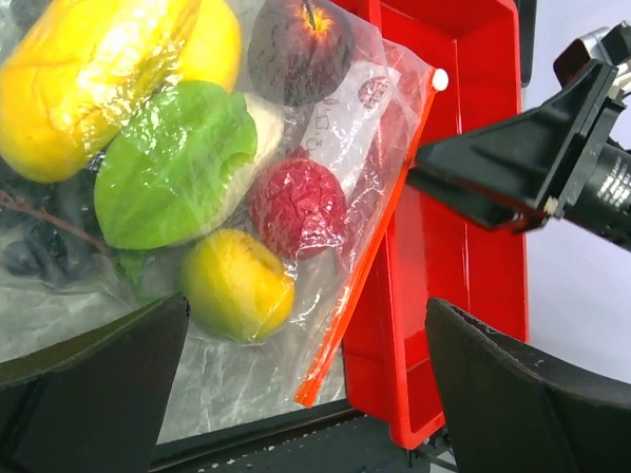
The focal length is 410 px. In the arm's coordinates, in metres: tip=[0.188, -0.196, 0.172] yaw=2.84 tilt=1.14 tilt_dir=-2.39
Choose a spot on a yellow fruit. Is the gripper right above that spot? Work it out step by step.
Yellow fruit: at (93, 58)
Where the gripper would land: (127, 286)
Offset right in the image ~ -0.052 m
Offset up in the image ~ 0.095 m
Image right, in the arm's axes = (cos(yaw), sin(yaw)) = (cos(2.84), sin(2.84)) = (-0.955, 0.297)
Image up, in the arm's axes = (-sin(yaw), cos(yaw)) = (-0.297, -0.955)
Move = offset right * image right + offset up * image up = -0.052 * (-0.955, 0.297) + 0.095 * (-0.297, -0.955) = (0.021, -0.106) m
Target = tip + move = (0.188, -0.196) + (0.021, -0.106) = (0.209, -0.302) m
Length of the move = sqrt(0.021**2 + (-0.106)**2) = 0.108 m
Lined up (within 0.02 m)? 0.108 >= 0.02, so no
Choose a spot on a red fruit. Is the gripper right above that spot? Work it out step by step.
Red fruit: at (297, 200)
Where the gripper would land: (127, 286)
Offset right in the image ~ 0.042 m
Offset up in the image ~ 0.049 m
Image right, in the arm's axes = (cos(yaw), sin(yaw)) = (cos(2.84), sin(2.84)) = (-0.955, 0.297)
Image up, in the arm's axes = (-sin(yaw), cos(yaw)) = (-0.297, -0.955)
Move = offset right * image right + offset up * image up = 0.042 * (-0.955, 0.297) + 0.049 * (-0.297, -0.955) = (-0.055, -0.034) m
Target = tip + move = (0.188, -0.196) + (-0.055, -0.034) = (0.133, -0.230) m
Length of the move = sqrt((-0.055)**2 + (-0.034)**2) = 0.065 m
Lined up (within 0.02 m)? 0.065 >= 0.02, so no
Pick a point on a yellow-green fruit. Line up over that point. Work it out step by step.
Yellow-green fruit: at (237, 287)
Where the gripper would land: (127, 286)
Offset right in the image ~ 0.018 m
Offset up in the image ~ 0.003 m
Image right, in the arm's axes = (cos(yaw), sin(yaw)) = (cos(2.84), sin(2.84)) = (-0.955, 0.297)
Image up, in the arm's axes = (-sin(yaw), cos(yaw)) = (-0.297, -0.955)
Move = offset right * image right + offset up * image up = 0.018 * (-0.955, 0.297) + 0.003 * (-0.297, -0.955) = (-0.018, 0.002) m
Target = tip + move = (0.188, -0.196) + (-0.018, 0.002) = (0.170, -0.194) m
Length of the move = sqrt((-0.018)**2 + 0.002**2) = 0.018 m
Lined up to begin with (within 0.02 m)? 0.018 < 0.02, so yes
